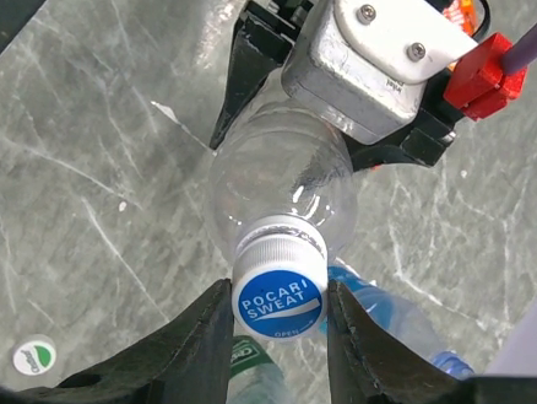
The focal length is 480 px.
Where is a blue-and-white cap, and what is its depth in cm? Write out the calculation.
Pixel: (280, 267)
Edge pixels: (280, 215), (280, 338)
Apparent size = 338 − 215 = 123 px
Actual size ≈ 3.7 cm
Depth = focal length × actual size ÷ apparent size = 480 × 3.7 ÷ 123 = 14.4 cm
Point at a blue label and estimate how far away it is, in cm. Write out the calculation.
Pixel: (280, 303)
Edge pixels: (238, 303), (321, 303)
Apparent size = 321 − 238 = 83 px
Actual size ≈ 2.4 cm
Depth = focal length × actual size ÷ apparent size = 480 × 2.4 ÷ 83 = 13.9 cm
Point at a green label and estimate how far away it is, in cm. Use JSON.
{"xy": [250, 355], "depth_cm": 41.9}
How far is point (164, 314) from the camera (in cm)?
44.9
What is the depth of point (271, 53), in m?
0.196
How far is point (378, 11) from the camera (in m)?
0.147
